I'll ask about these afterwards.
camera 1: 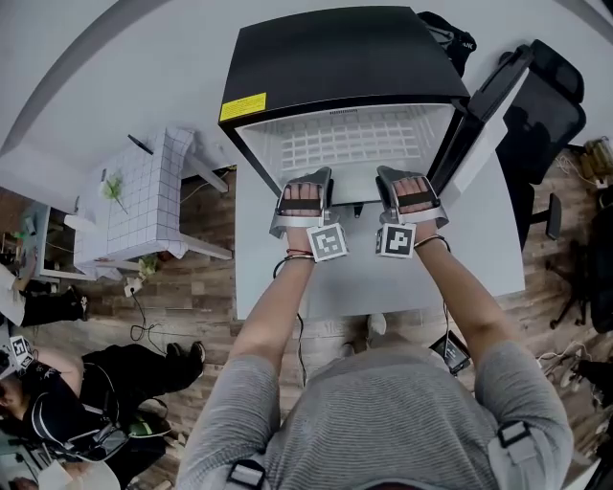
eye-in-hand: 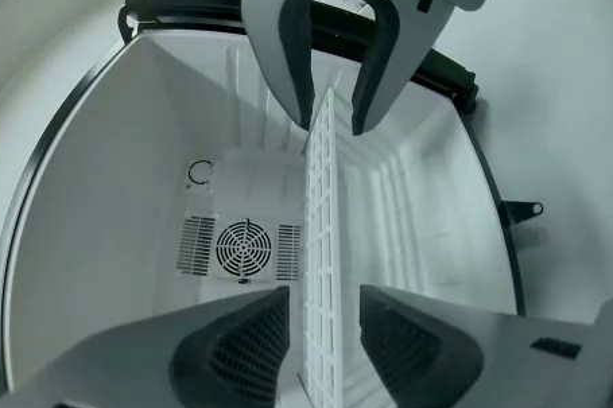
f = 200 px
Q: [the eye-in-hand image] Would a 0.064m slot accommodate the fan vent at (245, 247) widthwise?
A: no
